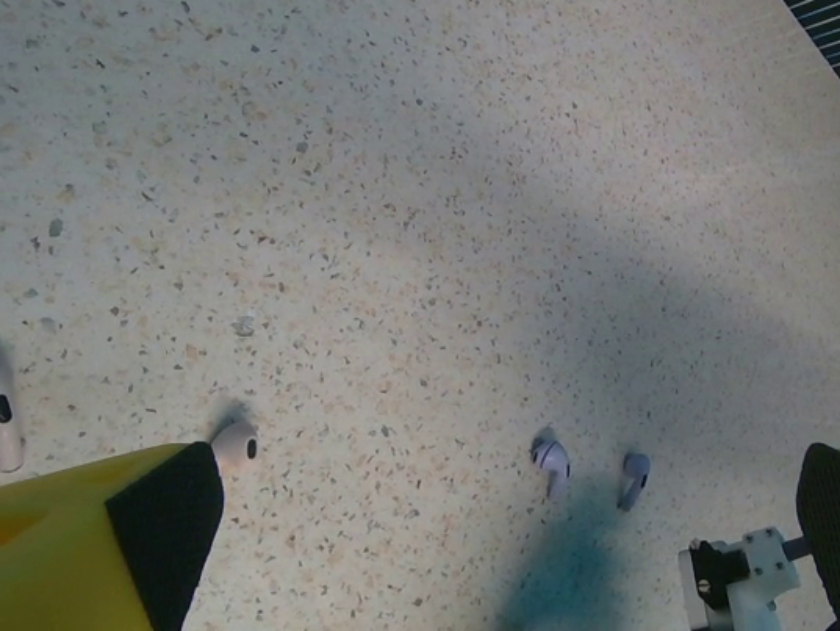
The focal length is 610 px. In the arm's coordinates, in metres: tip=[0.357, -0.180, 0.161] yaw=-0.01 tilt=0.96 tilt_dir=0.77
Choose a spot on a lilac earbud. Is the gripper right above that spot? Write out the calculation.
Lilac earbud: at (637, 462)
Spot straight below the gripper: (188, 401)
Offset right in the picture ≈ 0.242 m
Offset up in the picture ≈ -0.050 m
Picture right, in the arm's axes = (cos(yaw), sin(yaw)) = (cos(-0.01), sin(-0.01)) = (1.000, -0.010)
Picture up, in the arm's axes = (-sin(yaw), cos(yaw)) = (0.010, 1.000)
Move = offset right * picture right + offset up * picture up = 0.242 * (1.000, -0.010) + (-0.050) * (0.010, 1.000) = (0.241, -0.052) m
Goal = tip + move = (0.357, -0.180) + (0.241, -0.052) = (0.598, -0.232) m
Distance to move = sqrt(0.241^2 + (-0.052)^2) = 0.247 m
Lined up (within 0.02 m)? 0.247 >= 0.02, so no
